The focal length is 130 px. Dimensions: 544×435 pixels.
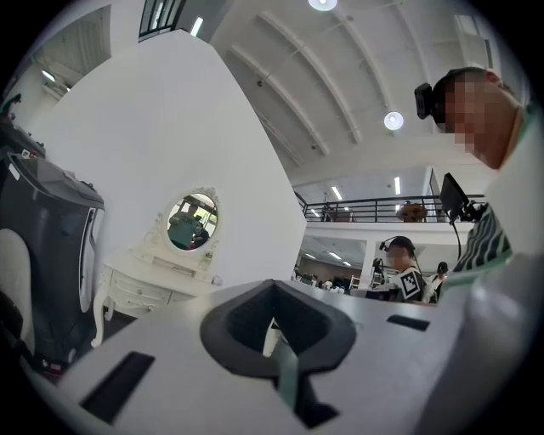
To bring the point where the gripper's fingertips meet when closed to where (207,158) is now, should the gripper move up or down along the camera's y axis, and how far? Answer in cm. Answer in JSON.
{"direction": "up", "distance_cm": 66.7}

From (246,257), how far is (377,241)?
3.24m

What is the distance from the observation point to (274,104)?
4128 mm

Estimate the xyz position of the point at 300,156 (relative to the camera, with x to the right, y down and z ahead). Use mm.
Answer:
(1447, -3038, 5972)

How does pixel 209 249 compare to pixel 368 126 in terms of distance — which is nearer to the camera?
pixel 209 249

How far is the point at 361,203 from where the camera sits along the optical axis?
12.562ft

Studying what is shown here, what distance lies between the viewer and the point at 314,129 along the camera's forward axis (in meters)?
4.55

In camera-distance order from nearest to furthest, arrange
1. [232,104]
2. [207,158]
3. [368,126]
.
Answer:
[207,158] < [232,104] < [368,126]

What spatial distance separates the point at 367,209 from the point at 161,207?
4921 mm

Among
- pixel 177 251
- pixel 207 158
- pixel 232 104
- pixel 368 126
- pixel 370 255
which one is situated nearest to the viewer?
pixel 177 251

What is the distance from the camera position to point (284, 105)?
13.393ft

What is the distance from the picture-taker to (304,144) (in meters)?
5.31

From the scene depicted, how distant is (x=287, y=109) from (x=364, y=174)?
3976mm

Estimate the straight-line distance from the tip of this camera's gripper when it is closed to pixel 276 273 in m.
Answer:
1.90

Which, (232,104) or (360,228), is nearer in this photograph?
(232,104)

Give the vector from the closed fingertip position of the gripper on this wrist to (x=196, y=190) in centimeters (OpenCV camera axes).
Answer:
(-72.6, -31.2, 101.4)

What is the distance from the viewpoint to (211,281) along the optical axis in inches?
42.98

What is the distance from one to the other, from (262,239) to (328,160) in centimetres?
542.5

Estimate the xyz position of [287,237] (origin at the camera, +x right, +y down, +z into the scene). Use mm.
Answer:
(257, 316, 2000)

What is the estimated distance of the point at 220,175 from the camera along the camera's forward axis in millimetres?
1280

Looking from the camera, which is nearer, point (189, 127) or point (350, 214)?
point (189, 127)

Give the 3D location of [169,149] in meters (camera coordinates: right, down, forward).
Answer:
(-0.953, -0.643, 0.932)

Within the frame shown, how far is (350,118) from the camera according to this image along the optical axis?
3.59 meters

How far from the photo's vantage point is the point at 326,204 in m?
4.63

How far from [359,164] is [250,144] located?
15.844 feet

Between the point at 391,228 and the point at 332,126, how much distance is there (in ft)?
14.19

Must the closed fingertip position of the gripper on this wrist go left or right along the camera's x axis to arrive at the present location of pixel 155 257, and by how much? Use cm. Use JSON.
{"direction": "left", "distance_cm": 95.3}
